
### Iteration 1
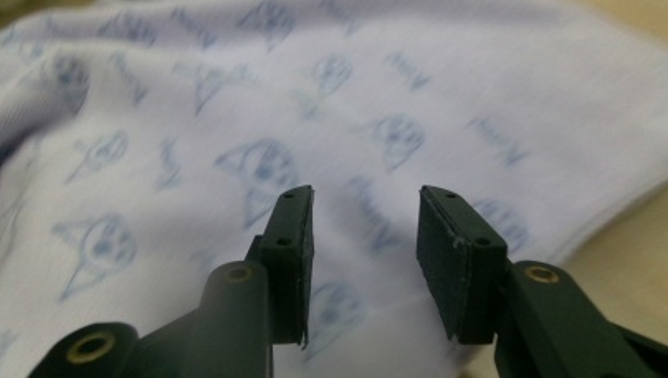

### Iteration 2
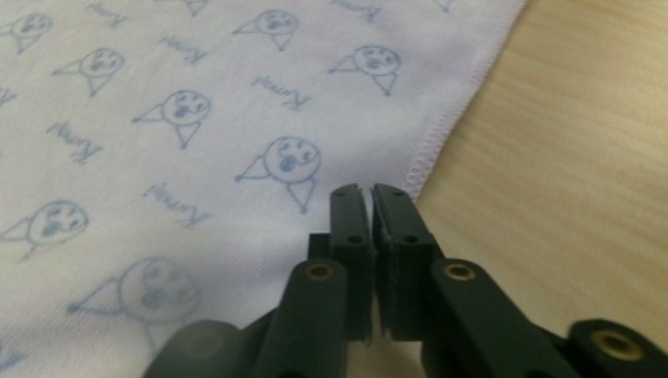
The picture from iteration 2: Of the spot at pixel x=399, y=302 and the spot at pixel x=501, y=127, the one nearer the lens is the spot at pixel x=399, y=302.
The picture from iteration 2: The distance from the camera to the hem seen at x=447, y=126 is 13 centimeters.
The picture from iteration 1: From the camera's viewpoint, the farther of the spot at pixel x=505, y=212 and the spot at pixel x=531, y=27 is the spot at pixel x=531, y=27.
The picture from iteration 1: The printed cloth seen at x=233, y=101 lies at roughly 17 centimeters from the camera.
